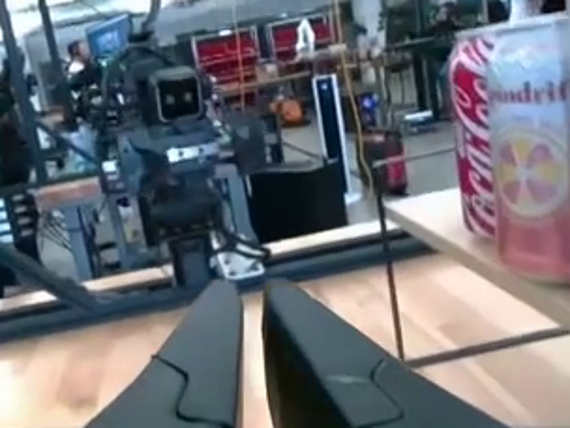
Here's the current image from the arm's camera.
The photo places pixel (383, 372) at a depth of 3.0 in.
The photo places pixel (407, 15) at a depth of 195.9 in.
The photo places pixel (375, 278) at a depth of 29.7 in.
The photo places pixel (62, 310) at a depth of 29.6 in.
